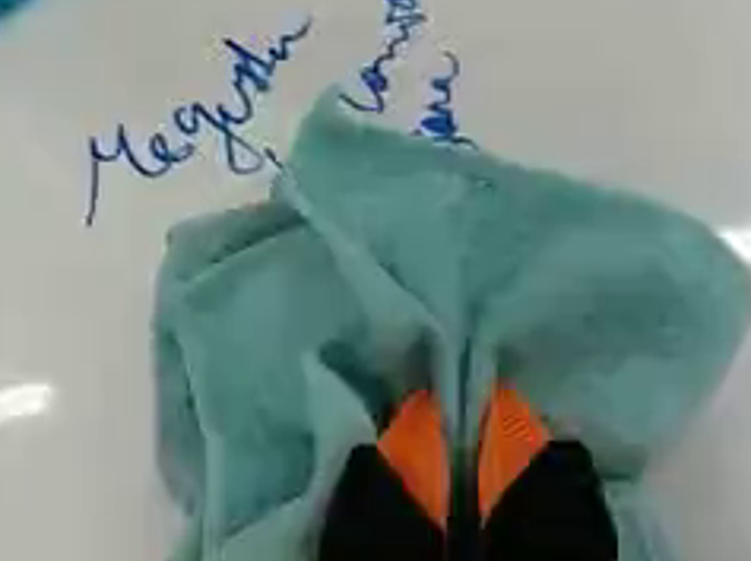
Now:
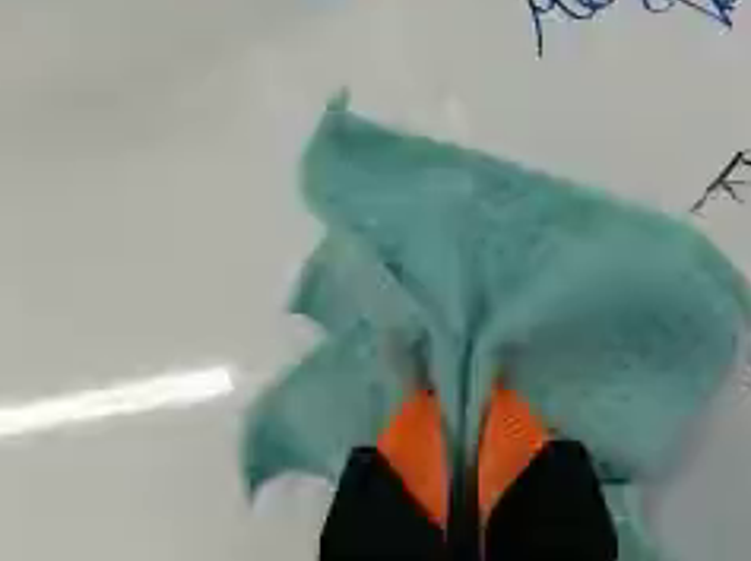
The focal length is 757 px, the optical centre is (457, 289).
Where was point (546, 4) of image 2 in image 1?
[111, 150]
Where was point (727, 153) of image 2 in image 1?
hidden
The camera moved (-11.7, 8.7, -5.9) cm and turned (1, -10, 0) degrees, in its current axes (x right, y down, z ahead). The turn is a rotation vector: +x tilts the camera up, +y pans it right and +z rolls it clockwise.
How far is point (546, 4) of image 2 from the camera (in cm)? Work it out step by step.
Same point in image 1: (111, 150)
Lens distortion: small
With the camera's turn undone = (111, 150) rotated by (-1, 10, 0) degrees = (261, 172)
Parallax in x = 261 - 546 = -285 px
Pixels from centre = 261 - 457 = -196 px
Depth = (focal length * move right - pixels from centre * move ahead) / parallax = (757 * (-11.7) - (-196) * (-5.9)) / (-285) = (-8856.9 - 1156.4) / (-285) = -10013.3 / (-285) = 35.1 cm
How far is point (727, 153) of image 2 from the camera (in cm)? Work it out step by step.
Same point in image 1: hidden, so can't triangulate
Depth ~ 29.8 cm
